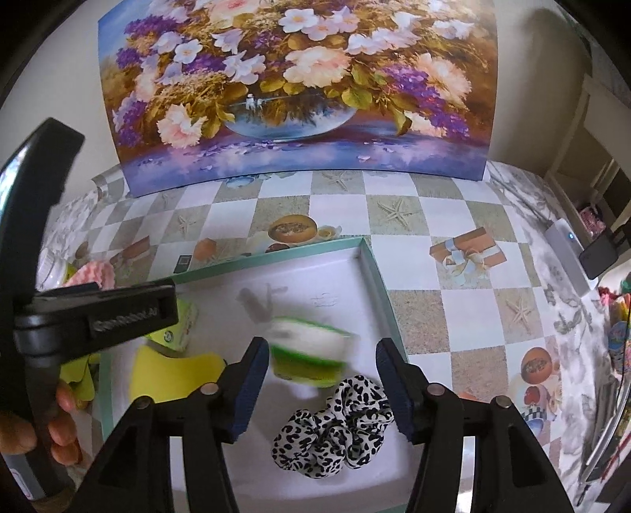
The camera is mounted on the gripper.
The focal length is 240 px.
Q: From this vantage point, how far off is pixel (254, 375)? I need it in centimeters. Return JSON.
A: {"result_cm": 8.7}
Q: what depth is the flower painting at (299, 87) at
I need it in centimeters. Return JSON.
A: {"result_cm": 22.4}
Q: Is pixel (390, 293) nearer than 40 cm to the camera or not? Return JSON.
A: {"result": true}
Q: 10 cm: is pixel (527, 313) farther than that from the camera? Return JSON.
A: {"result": true}
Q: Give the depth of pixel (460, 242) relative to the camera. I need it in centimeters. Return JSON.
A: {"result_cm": 23.7}
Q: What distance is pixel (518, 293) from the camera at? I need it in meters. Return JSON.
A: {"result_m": 0.203}
